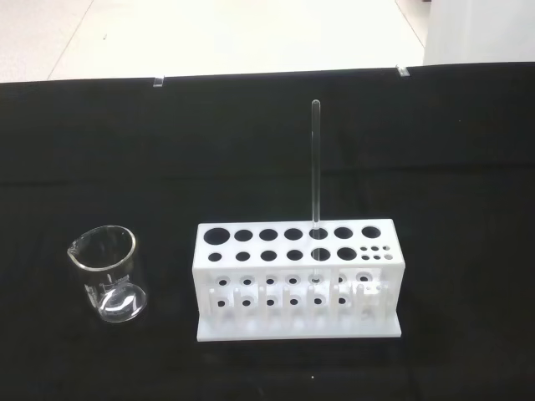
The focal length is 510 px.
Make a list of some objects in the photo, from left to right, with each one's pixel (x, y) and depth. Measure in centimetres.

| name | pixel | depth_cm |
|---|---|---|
| clear glass beaker | [104, 257] | 59.2 |
| white test tube rack | [265, 280] | 55.8 |
| glass stirring rod | [315, 158] | 53.1 |

